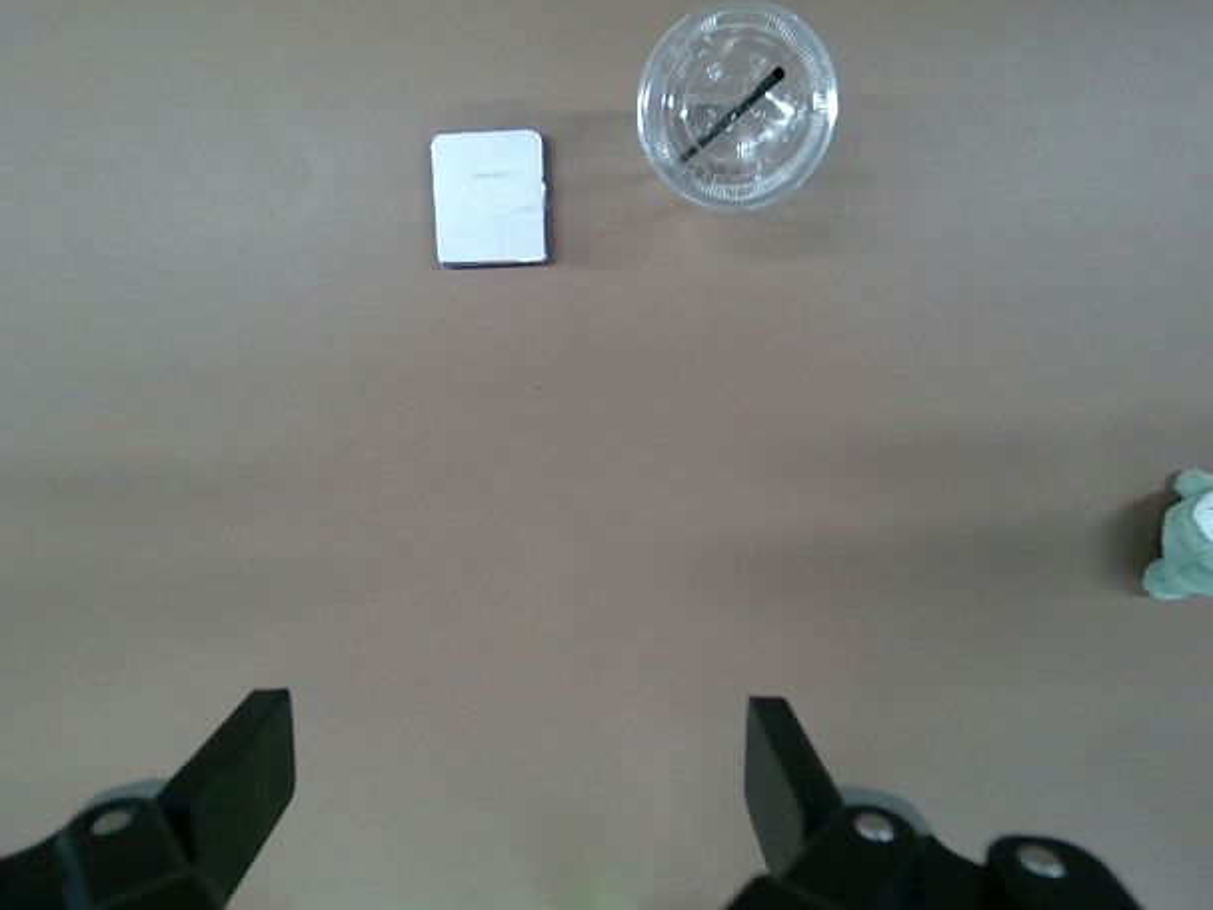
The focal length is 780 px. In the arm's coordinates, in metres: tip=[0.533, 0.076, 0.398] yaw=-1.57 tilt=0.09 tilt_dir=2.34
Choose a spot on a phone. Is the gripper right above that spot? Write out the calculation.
Phone: pixel (488, 195)
Going straight down, the gripper lands at: (592, 418)
Error right in the image ≈ -0.067 m
Error up in the image ≈ 0.155 m
Image right, in the arm's axes = (cos(yaw), sin(yaw)) = (cos(-1.57), sin(-1.57)) = (0.001, -1.000)
Image up, in the arm's axes = (-sin(yaw), cos(yaw)) = (1.000, 0.001)
Move = error right × image right + error up × image up = -0.067 × (0.001, -1.000) + 0.155 × (1.000, 0.001) = (0.155, 0.067) m
New position = tip + move = (0.533, 0.076) + (0.155, 0.067) = (0.688, 0.143) m
Distance to move = √(0.155² + 0.067²) = 0.169 m
Lined up (within 0.02 m)? 0.169 ≥ 0.02, so no
